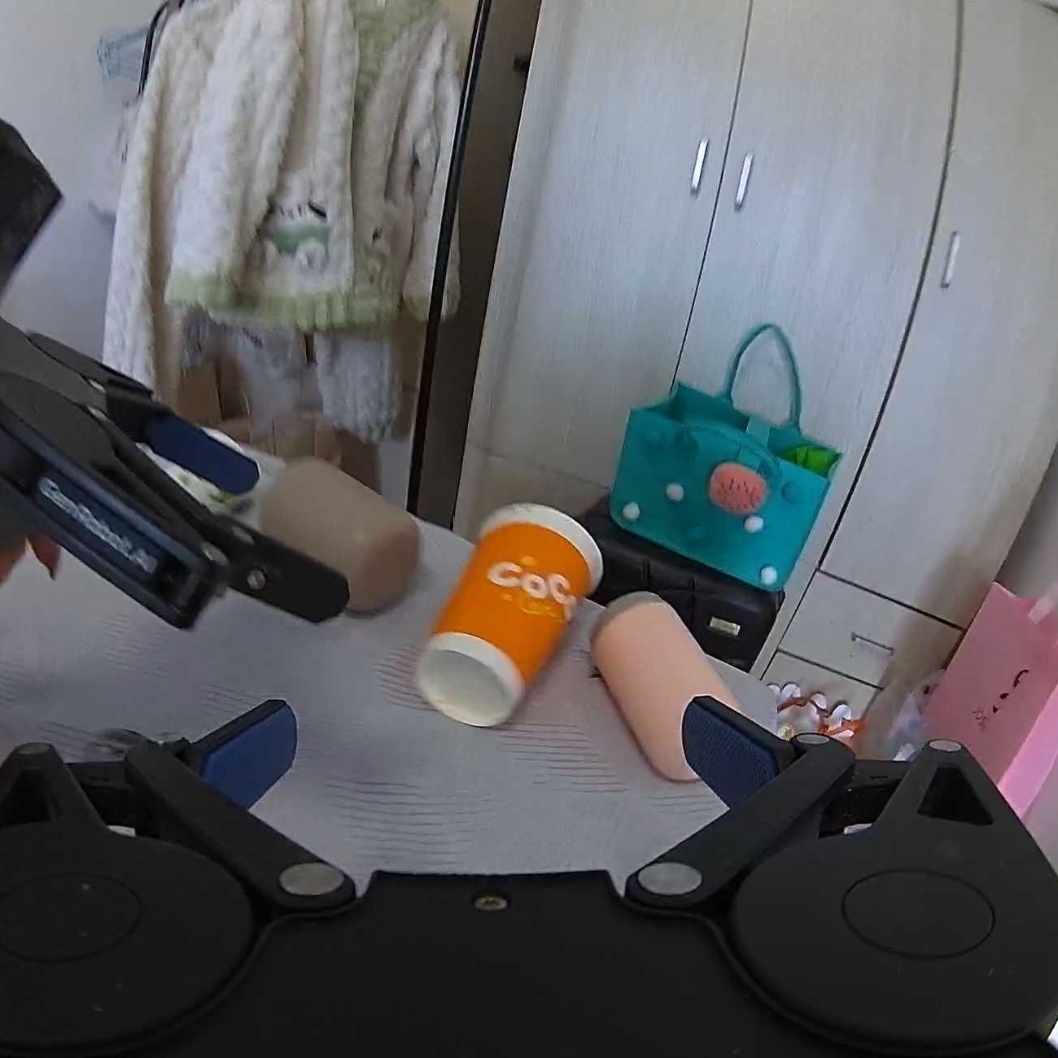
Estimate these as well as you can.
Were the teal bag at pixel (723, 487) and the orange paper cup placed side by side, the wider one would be the teal bag.
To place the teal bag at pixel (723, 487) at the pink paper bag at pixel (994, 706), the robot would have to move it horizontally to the right in the image.
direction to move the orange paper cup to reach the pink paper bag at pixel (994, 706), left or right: right
